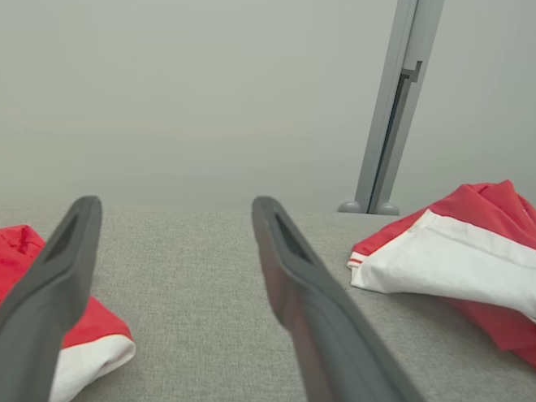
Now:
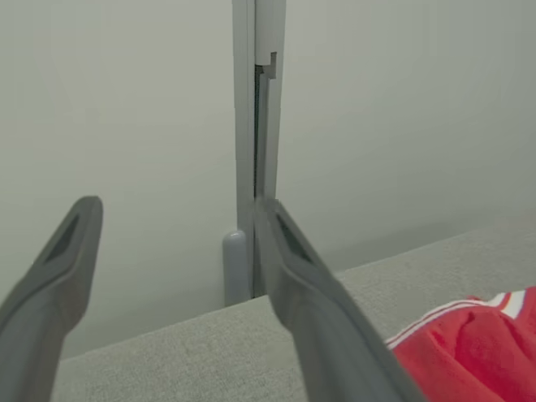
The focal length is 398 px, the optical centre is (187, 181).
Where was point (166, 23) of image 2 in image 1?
[342, 25]
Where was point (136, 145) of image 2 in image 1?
[295, 109]
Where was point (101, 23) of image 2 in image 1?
[296, 18]
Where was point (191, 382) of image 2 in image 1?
[311, 226]
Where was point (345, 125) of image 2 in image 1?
[470, 135]
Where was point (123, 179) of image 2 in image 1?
[279, 132]
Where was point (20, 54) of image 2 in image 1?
[239, 29]
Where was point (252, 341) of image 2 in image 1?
[355, 223]
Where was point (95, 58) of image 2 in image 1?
[286, 40]
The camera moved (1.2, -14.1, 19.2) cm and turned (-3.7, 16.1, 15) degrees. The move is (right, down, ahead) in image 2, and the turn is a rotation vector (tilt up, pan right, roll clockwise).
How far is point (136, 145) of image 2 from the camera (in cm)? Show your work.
In image 1: (295, 109)
Lens distortion: small
With the camera's turn undone = (295, 109) rotated by (3.7, -16.1, -15) degrees = (157, 74)
Shift in y = 74 - 145 = -71 px
Pixels from centre = 74 - 181 = -107 px
Depth = (focal length * move down - pixels from centre * move ahead) / shift = (398 * (-14.1) - (-107) * 19.2) / (-71) = (-5611.8 - (-2054.4)) / (-71) = -3557.4 / (-71) = 50.1 cm
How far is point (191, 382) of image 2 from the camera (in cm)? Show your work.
In image 1: (311, 226)
Lens distortion: small
With the camera's turn undone = (311, 226) rotated by (3.7, -16.1, -15) degrees = (200, 181)
Shift in y = 181 - 382 = -201 px
Pixels from centre = 181 - 181 = 0 px
Depth = (focal length * move down - pixels from centre * move ahead) / shift = (398 * (-14.1) - 0 * 19.2) / (-201) = (-5611.8 - 0) / (-201) = -5611.8 / (-201) = 27.9 cm
